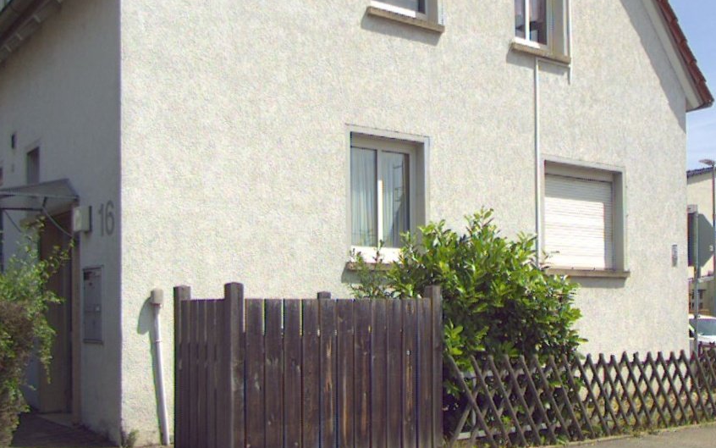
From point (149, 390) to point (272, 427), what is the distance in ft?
6.32

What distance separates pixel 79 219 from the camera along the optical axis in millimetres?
8145

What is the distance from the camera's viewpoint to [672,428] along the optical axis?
8813 millimetres

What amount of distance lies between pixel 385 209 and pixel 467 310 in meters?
2.10

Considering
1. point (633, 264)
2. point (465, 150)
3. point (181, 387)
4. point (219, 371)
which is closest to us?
point (219, 371)

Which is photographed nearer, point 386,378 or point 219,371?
point 219,371

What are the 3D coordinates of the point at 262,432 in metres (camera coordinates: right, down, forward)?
(-0.71, 1.49, 6.10)

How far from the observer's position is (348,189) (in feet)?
31.2

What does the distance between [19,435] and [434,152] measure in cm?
540

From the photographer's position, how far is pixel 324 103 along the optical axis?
905 centimetres

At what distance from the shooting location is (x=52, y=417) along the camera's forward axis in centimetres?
868

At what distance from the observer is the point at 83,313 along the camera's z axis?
800 cm

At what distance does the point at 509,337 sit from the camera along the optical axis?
8249 millimetres

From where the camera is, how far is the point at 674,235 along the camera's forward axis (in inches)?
509

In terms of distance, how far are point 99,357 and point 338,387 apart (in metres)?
2.56

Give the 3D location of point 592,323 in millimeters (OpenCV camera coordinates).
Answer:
(3235, 1328, 11517)

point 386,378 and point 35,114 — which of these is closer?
point 386,378

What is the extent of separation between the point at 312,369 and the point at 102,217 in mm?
2719

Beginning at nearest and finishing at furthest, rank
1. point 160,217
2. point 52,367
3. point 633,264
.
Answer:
point 160,217
point 52,367
point 633,264

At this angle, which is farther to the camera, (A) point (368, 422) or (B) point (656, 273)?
(B) point (656, 273)

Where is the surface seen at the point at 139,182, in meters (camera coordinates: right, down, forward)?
(-2.02, -0.36, 7.69)

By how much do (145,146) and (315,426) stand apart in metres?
3.05

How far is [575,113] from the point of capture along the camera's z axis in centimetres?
1164
